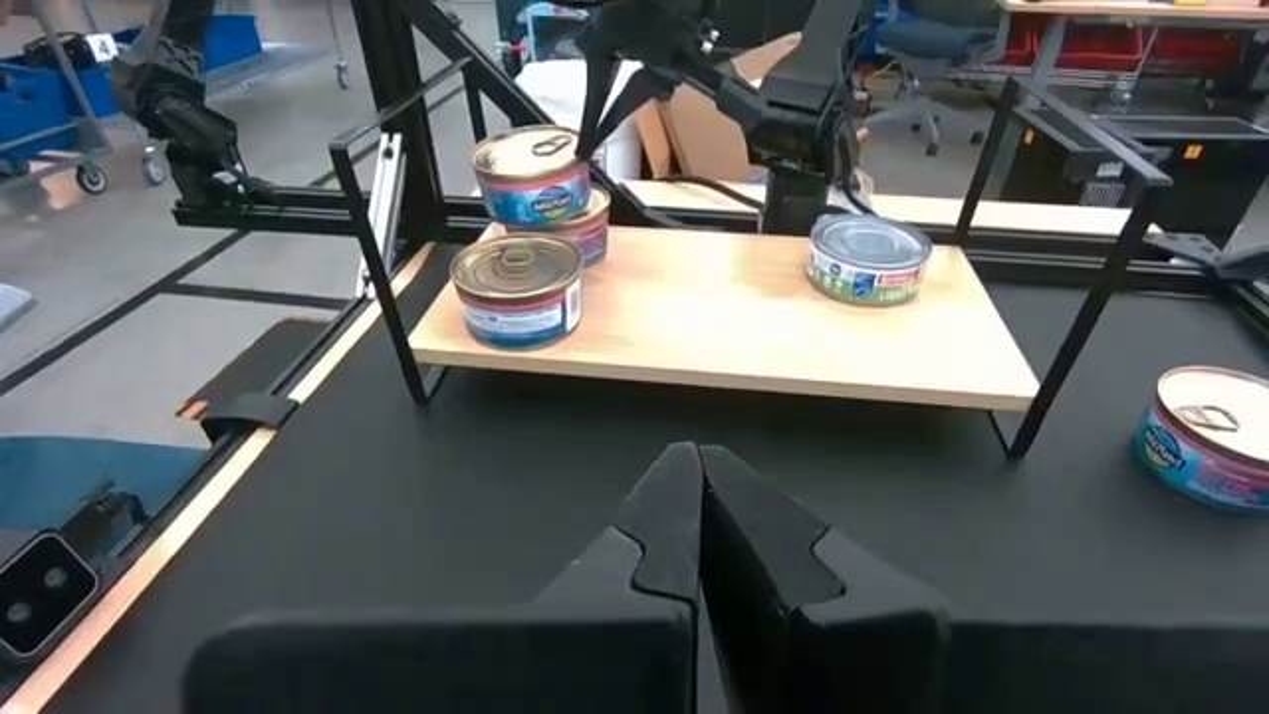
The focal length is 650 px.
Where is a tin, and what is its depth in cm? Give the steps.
Pixel: (512, 270)
Opposite edges: (457, 291), (579, 291)
Size in the image = 579 − 457 = 122 px
True size ≈ 7.6 cm
Depth = focal length × true size / size in the image = 650 × 7.6 / 122 = 40.5 cm
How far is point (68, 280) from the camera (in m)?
2.296
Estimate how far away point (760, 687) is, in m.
0.068
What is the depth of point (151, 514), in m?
0.366
